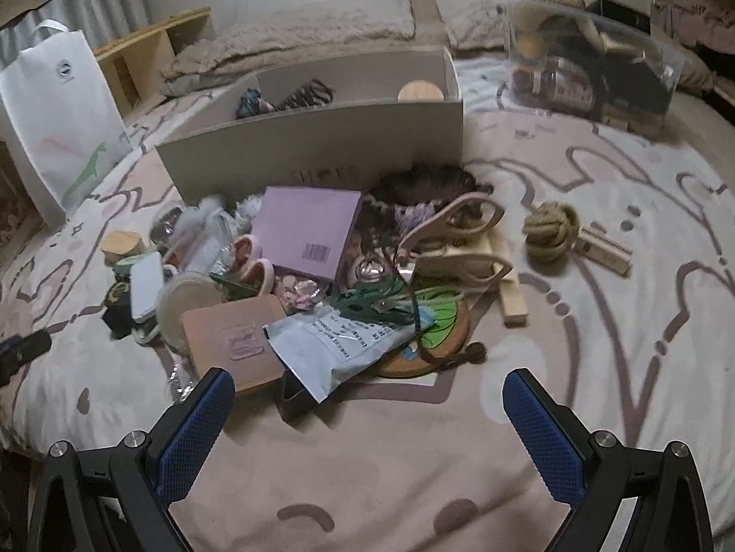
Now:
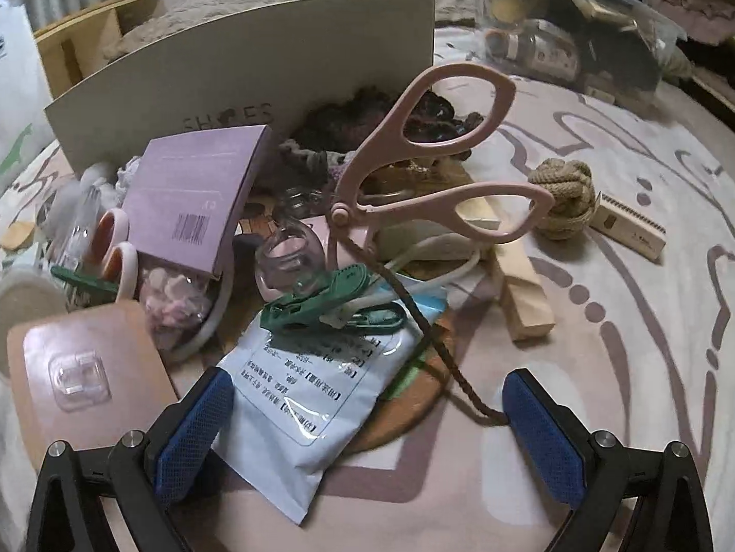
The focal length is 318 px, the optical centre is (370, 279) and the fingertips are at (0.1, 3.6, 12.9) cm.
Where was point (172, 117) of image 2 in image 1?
[276, 168]
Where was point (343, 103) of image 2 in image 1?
[404, 171]
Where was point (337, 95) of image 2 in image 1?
[400, 163]
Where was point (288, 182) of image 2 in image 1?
[369, 222]
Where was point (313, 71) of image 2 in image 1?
[384, 149]
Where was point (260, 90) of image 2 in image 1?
[347, 157]
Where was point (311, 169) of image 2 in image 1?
[383, 216]
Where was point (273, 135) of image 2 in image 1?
[363, 195]
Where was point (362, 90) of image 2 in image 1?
[416, 165]
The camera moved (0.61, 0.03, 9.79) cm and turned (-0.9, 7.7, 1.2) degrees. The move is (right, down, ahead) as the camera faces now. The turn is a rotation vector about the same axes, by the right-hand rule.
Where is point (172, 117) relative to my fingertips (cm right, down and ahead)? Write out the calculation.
Same point in image 1: (276, 168)
Lens distortion: too large to triangulate
Estimated depth ≈ 15.2 cm
Right of the camera ≈ -12.5 cm
Down from the camera ≈ -10.1 cm
From the fingertips = (right, down, depth) − fingertips = (-12.5, -10.1, 15.2) − (0.1, 3.6, 12.9) = (-12.6, -13.7, 2.3) cm
Would closing now pinch that exact spot? no
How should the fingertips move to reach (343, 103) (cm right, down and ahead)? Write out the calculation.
Same point in image 1: (404, 171)
Lens distortion: too large to triangulate
Estimated depth ≈ 15.2 cm
Right of the camera ≈ -1.5 cm
Down from the camera ≈ -9.5 cm
From the fingertips = (right, down, depth) − fingertips = (-1.5, -9.5, 15.2) − (0.1, 3.6, 12.9) = (-1.6, -13.1, 2.3) cm
Would closing now pinch that exact spot? no
